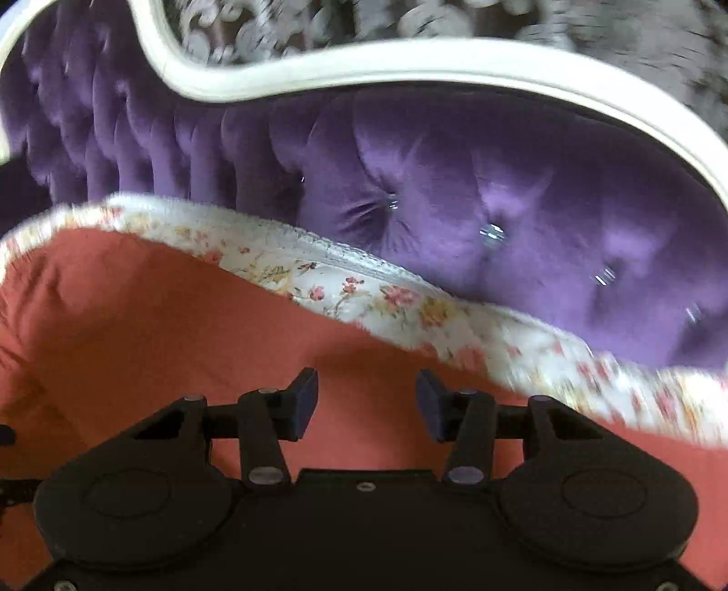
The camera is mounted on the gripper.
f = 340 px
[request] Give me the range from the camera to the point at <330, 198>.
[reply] 28.4 cm
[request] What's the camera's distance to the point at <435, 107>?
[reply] 21.3 cm
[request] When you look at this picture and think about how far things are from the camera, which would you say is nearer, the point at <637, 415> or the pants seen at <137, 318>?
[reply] The point at <637, 415>
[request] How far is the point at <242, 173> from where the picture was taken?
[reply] 32.9 cm
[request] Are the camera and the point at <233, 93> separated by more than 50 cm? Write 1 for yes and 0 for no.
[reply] 0
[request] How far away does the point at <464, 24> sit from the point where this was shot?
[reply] 19.7 cm
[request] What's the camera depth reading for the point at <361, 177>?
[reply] 26.1 cm
